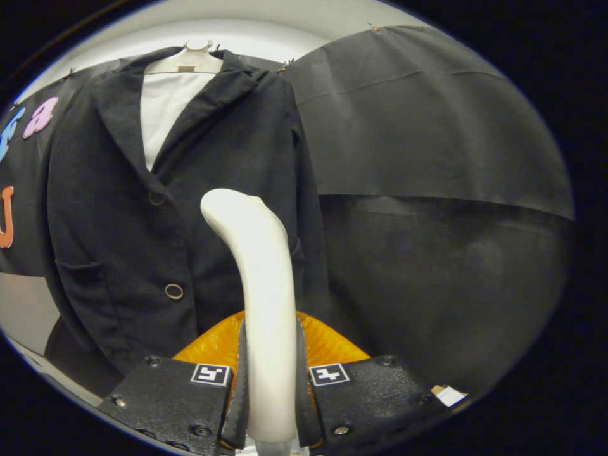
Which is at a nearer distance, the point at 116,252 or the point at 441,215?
the point at 116,252

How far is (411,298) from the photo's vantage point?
41.2cm

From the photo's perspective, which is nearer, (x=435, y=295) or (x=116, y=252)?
(x=116, y=252)

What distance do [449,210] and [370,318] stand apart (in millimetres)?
381

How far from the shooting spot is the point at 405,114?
364 millimetres

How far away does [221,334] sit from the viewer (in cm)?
9.4

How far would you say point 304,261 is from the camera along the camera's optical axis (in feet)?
1.001

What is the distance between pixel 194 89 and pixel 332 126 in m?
0.441

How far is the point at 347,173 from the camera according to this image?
527mm

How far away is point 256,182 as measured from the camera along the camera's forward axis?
24.9 cm

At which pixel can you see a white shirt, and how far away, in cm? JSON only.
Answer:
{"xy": [164, 107], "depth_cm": 17.1}

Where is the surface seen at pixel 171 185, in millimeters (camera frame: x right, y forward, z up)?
(-145, 188, 57)

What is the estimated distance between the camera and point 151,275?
0.175m

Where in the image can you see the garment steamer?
(260, 285)

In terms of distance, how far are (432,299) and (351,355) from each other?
1.378 ft

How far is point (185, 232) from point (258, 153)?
5.79 inches

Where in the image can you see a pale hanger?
(189, 58)

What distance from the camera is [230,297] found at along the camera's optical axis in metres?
0.229

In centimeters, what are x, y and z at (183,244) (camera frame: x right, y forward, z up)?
(-13.2, 19.8, -2.1)

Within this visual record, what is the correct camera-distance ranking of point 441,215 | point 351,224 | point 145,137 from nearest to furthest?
point 145,137, point 441,215, point 351,224
